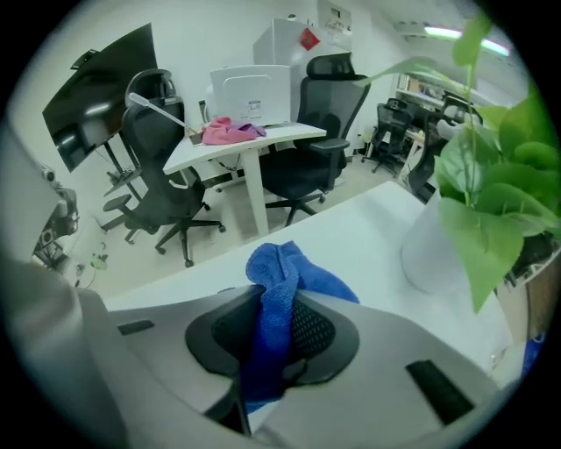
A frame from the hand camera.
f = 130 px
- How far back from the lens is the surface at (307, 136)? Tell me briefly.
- 45.6 cm.
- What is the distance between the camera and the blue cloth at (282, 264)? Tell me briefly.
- 10.4 cm or so.
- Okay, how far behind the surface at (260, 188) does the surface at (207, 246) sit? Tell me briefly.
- It's 36.4 cm deeper.
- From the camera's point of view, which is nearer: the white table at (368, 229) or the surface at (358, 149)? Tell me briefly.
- The white table at (368, 229) is closer to the camera.
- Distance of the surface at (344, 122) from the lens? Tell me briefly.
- It's 63.8 cm away.
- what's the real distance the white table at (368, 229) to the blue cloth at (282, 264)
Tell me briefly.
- Somewhere around 13.4 cm.
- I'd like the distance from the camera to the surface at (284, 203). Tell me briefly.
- About 115.3 cm.
